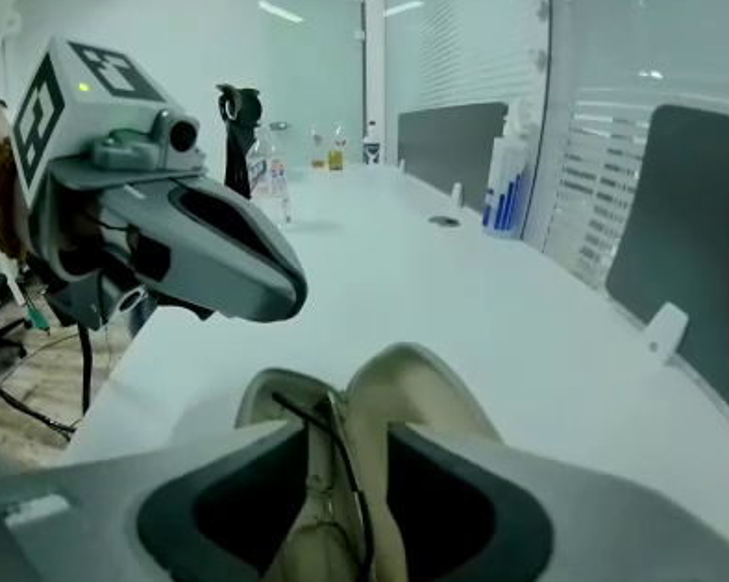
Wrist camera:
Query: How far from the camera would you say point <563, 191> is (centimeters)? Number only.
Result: 38.9
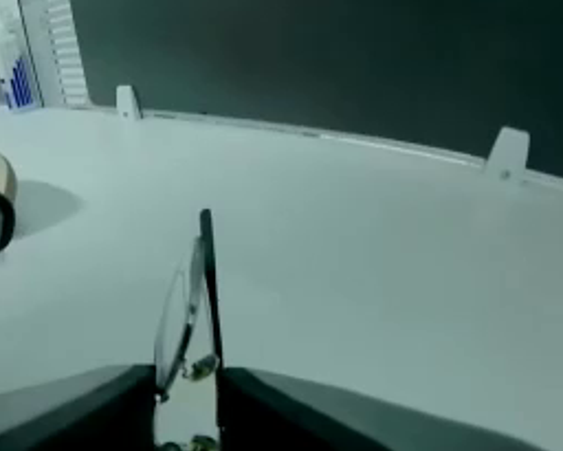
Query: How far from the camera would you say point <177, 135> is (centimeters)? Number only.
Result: 43.2
